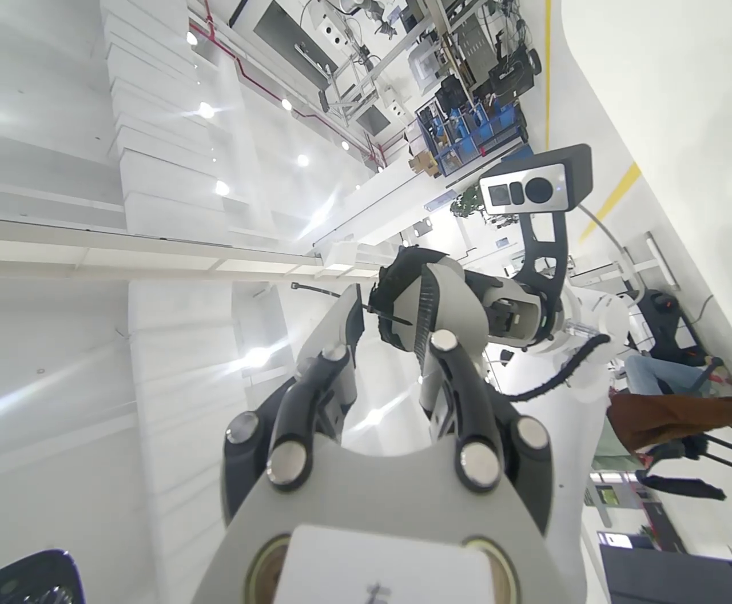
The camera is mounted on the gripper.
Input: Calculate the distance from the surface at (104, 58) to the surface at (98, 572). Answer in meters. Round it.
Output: Between the surface at (104, 58) and the surface at (98, 572), the distance is 6.1 m.
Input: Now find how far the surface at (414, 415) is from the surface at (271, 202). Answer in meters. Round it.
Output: The distance from the surface at (271, 202) to the surface at (414, 415) is 5.7 m.
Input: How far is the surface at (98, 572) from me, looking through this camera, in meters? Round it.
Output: Measured from the camera, the surface at (98, 572) is 2.3 m away.
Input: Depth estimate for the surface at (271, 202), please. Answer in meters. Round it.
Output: The estimated depth of the surface at (271, 202) from the camera is 5.1 m.
